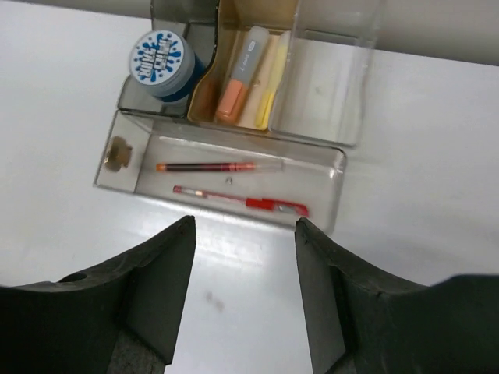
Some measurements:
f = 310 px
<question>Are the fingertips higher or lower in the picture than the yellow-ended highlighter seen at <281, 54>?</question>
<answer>The fingertips are lower in the picture.</answer>
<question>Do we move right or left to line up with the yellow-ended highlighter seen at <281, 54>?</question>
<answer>Horizontally, the yellow-ended highlighter seen at <281, 54> is offset from the gripper to the right.</answer>
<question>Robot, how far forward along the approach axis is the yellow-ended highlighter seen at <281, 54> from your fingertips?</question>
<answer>The yellow-ended highlighter seen at <281, 54> lies ahead of the gripper tips, along the gripper axis, by 10.4 inches.</answer>
